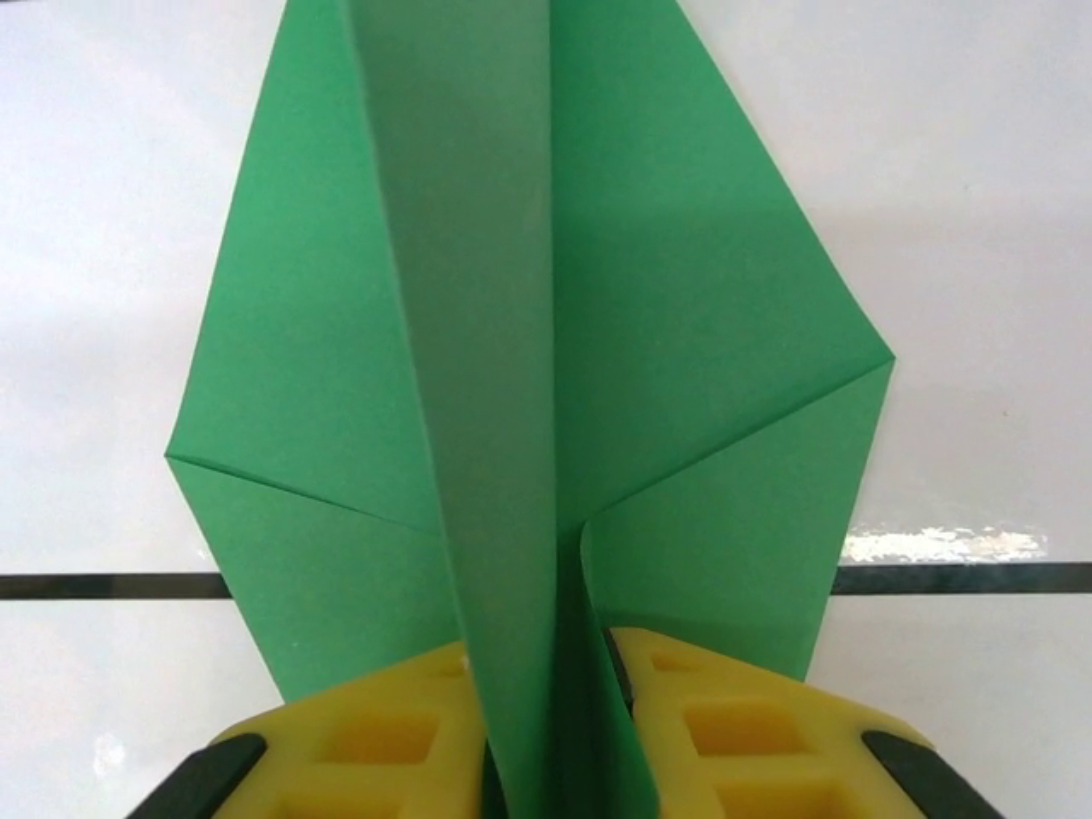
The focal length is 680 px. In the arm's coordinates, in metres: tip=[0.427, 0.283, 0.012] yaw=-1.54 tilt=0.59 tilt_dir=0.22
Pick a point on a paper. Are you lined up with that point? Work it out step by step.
Paper: at (657, 391)
Spot straight below the gripper: (560, 665)
Offset right in the picture ≈ 0.014 m
Offset up in the picture ≈ 0.038 m
Picture right, in the arm's axes = (cos(yaw), sin(yaw)) = (cos(-1.54), sin(-1.54)) = (0.031, -1.000)
Picture up, in the arm's axes = (-sin(yaw), cos(yaw)) = (1.000, 0.031)
Move = offset right × picture right + offset up × picture up = 0.014 × (0.031, -1.000) + 0.038 × (1.000, 0.031) = (0.038, -0.013) m
New position = tip + move = (0.427, 0.283) + (0.038, -0.013) = (0.465, 0.270) m
Length of the move = √(0.038² + (-0.013)²) = 0.040 m
Lined up (within 0.02 m)? 0.040 ≥ 0.02, so no
